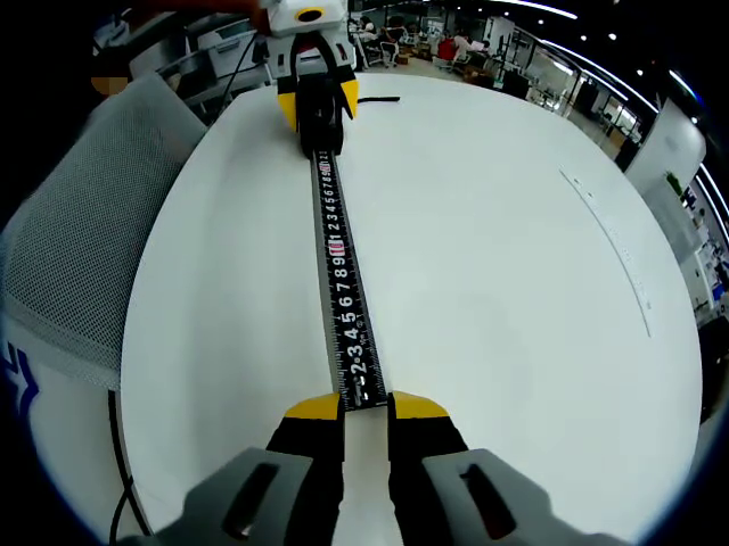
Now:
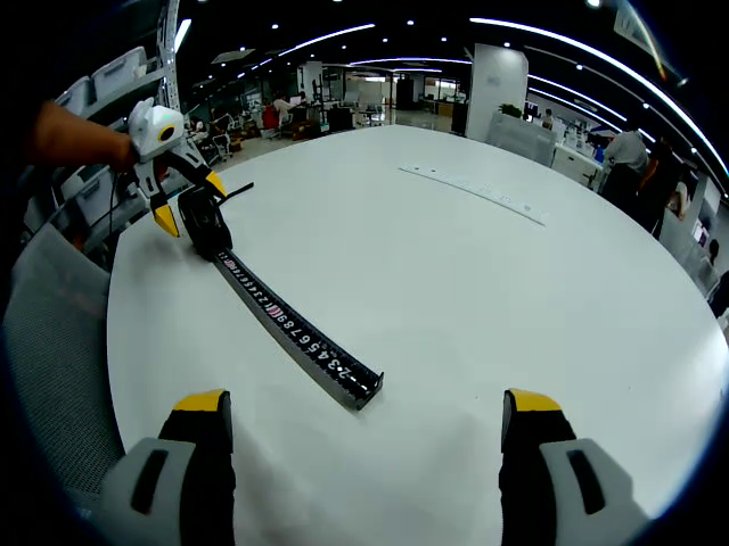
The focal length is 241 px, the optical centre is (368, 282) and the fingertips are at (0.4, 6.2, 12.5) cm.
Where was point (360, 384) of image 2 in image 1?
[363, 392]
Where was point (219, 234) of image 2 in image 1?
[329, 134]
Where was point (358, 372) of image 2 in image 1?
[371, 378]
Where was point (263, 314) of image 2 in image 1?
[322, 244]
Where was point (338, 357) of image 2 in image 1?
[364, 347]
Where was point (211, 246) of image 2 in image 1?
[315, 142]
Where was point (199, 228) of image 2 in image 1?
[310, 119]
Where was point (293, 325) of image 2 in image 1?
[344, 277]
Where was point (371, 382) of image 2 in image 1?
[375, 398]
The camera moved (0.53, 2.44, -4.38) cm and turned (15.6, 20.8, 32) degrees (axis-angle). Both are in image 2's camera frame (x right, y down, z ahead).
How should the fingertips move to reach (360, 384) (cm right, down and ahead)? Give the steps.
Match in image 1: (363, 392)
Lens distortion: small
Without the rotation = (363, 392) rotated by (-15.6, -20.8, -32) degrees = (362, 495)
Disparity in y = 495 − 384 = 111 px
Pixels from centre = 495 − 282 = 213 px
Depth = (focal length × move down − pixels from centre × move ahead) ÷ disparity = (241 × 2.44 − 213 × (-4.38)) ÷ 111 = (588.04 − (-932.94)) ÷ 111 = 1520.98 ÷ 111 = 13.7 cm
Right of the camera ≈ -0.5 cm
Down from the camera ≈ 6.2 cm
Offset = (right, down, depth) − fingertips = (-0.5, 6.2, 13.7) − (0.4, 6.2, 12.5) = (-0.9, 0.0, 1.2) cm
Between the fingers? maybe
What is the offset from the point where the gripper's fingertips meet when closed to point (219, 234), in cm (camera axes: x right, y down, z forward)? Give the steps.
Match in image 1: (329, 134)
Lens distortion: too large to triangulate
Depth by eye ≈ 23.6 cm
Right of the camera ≈ -17.2 cm
Down from the camera ≈ -5.5 cm
Offset = (right, down, depth) − fingertips = (-17.2, -5.5, 23.6) − (0.4, 6.2, 12.5) = (-17.6, -11.7, 11.1) cm
Between the fingers? no
